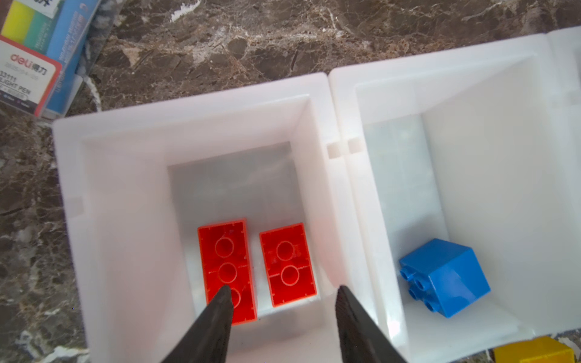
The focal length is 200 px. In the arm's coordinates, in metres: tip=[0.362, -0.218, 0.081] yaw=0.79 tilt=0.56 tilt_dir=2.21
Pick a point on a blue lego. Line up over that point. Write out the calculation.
Blue lego: pixel (446, 276)
Where the gripper would land: (274, 265)
Gap right in the image ≈ 0.119 m
Gap up in the image ≈ -0.006 m
Image right, in the arm's axes = (cos(yaw), sin(yaw)) = (cos(0.79), sin(0.79)) = (0.704, 0.710)
Image up, in the arm's axes = (-sin(yaw), cos(yaw)) = (-0.710, 0.704)
Move = gap right * image right + gap up * image up = 0.119 * (0.704, 0.710) + (-0.006) * (-0.710, 0.704) = (0.088, 0.080) m
Target = tip + move = (0.362, -0.218) + (0.088, 0.080) = (0.450, -0.138) m
Distance to move = sqrt(0.088^2 + 0.080^2) = 0.119 m
Lined up before moving (within 0.02 m)? 0.119 >= 0.02, so no
